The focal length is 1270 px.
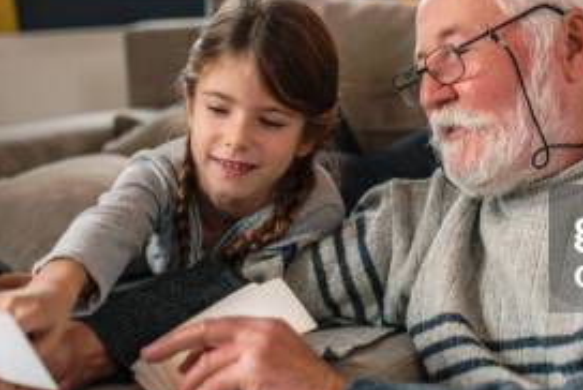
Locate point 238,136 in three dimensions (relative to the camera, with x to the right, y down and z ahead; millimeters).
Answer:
(-69, -79, 1715)

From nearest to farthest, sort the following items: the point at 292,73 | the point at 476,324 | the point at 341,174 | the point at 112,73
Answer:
1. the point at 476,324
2. the point at 292,73
3. the point at 341,174
4. the point at 112,73

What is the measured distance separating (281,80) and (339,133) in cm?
77

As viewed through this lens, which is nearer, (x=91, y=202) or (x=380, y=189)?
(x=380, y=189)

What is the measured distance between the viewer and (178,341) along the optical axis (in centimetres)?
133

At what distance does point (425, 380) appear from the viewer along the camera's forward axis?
1490 millimetres

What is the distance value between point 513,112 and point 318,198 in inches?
14.4

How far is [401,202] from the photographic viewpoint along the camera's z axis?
164 cm

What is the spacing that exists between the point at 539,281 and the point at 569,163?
17 centimetres

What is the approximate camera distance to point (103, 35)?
4411 mm

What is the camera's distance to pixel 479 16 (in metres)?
1.47

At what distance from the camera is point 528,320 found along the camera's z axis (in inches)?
55.9

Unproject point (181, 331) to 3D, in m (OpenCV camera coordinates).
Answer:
(-0.11, 0.14, 1.35)

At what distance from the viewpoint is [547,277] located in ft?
4.66

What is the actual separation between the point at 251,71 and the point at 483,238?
0.41 meters

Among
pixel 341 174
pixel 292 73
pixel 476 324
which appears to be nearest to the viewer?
pixel 476 324

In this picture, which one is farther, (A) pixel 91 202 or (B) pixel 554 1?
(A) pixel 91 202

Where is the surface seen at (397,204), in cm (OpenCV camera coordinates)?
(14, 1, 164)

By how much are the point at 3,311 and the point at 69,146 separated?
163 cm

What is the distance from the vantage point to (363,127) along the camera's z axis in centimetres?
263

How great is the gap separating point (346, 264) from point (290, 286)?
75 millimetres

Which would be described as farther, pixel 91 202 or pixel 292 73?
pixel 91 202

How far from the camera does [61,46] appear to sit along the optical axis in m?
4.19
